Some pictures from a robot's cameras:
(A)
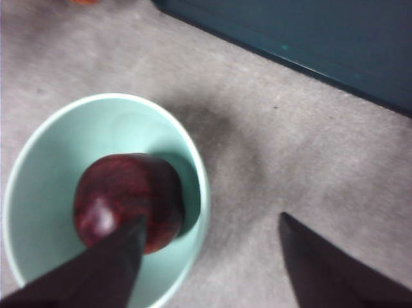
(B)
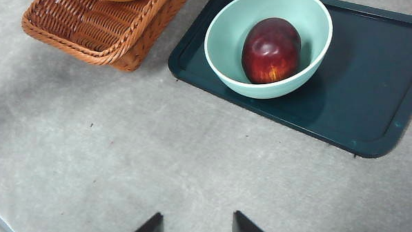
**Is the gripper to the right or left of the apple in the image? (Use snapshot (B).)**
Left

